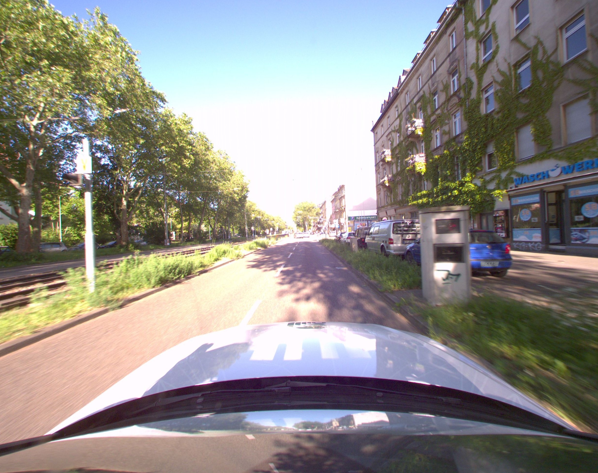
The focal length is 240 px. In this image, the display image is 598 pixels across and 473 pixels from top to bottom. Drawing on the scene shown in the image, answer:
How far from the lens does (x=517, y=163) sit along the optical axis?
13.1 meters

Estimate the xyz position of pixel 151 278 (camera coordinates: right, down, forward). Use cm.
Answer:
(-405, 113, 661)

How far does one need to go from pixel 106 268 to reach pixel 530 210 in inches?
927

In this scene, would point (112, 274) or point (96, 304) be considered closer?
point (96, 304)

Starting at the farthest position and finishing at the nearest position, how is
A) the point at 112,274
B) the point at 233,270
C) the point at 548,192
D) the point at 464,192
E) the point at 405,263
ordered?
the point at 464,192 → the point at 548,192 → the point at 233,270 → the point at 405,263 → the point at 112,274

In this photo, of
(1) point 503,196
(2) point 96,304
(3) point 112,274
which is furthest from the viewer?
(1) point 503,196

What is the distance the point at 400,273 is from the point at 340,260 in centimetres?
650

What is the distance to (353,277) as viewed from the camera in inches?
318

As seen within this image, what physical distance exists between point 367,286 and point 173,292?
5232mm

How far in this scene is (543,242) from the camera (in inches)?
471

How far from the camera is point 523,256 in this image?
1072 cm

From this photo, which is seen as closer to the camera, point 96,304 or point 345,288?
point 96,304

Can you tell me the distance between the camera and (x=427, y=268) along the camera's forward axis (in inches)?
171

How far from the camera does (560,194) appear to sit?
462 inches

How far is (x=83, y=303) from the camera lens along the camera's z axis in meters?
4.94

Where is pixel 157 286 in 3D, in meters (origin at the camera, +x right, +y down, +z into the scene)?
(-3.82, 1.34, 6.50)

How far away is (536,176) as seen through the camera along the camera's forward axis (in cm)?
1209

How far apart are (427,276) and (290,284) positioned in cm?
387

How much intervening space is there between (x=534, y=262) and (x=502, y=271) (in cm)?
401

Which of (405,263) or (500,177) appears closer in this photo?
(405,263)

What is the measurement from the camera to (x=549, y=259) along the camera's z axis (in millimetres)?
9613

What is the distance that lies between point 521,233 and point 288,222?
56.6 meters

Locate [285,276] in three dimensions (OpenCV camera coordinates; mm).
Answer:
(-476, 1389, 8474)
